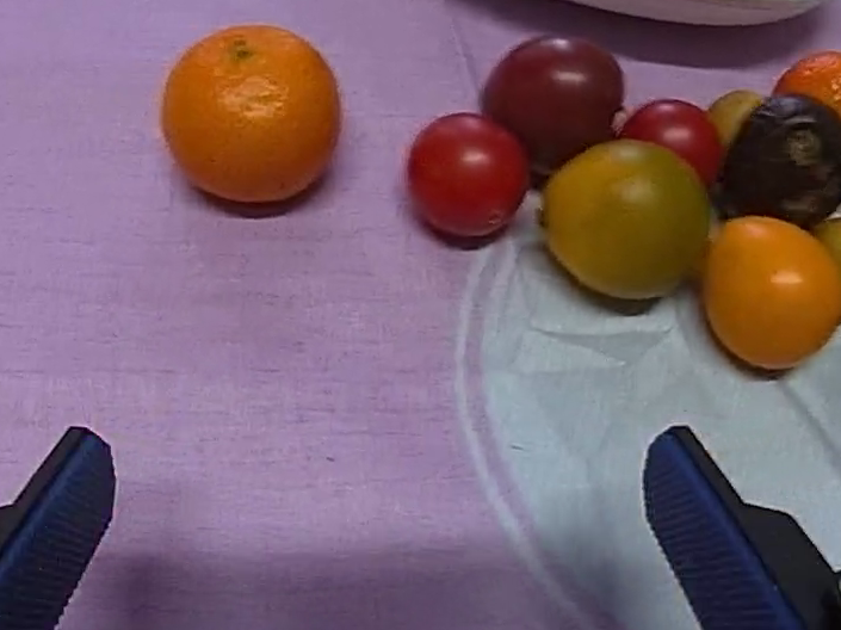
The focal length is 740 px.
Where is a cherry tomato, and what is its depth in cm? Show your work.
Location: (463, 165)
Edge pixels: (468, 113), (468, 238)
Apparent span = 238 − 113 = 125 px
Physical span ≈ 3.0 cm
Distance = focal length × physical span ÷ apparent span = 740 × 3.0 ÷ 125 = 17.8 cm
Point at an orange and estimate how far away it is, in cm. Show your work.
Location: (252, 100)
Edge pixels: (161, 114), (340, 114)
Apparent span = 340 − 161 = 179 px
Physical span ≈ 4.3 cm
Distance = focal length × physical span ÷ apparent span = 740 × 4.3 ÷ 179 = 17.8 cm
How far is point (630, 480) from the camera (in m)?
0.148
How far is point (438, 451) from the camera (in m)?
0.151
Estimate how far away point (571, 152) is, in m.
0.184
